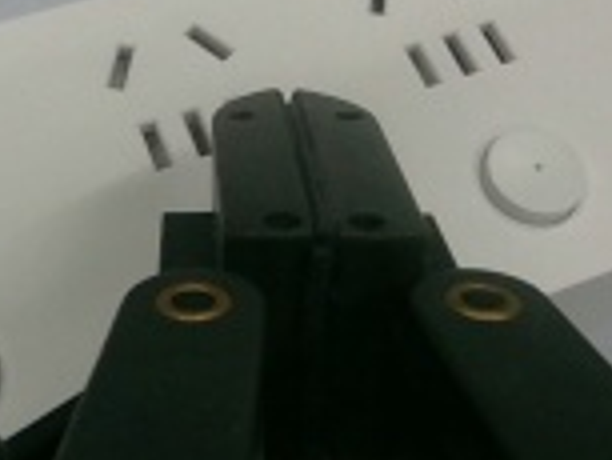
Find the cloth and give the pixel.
I don't see any cloth in this image.
How far does the camera sit from the round white button? (in metres)
From the viewpoint of this photo, the round white button is 0.125 meters away.
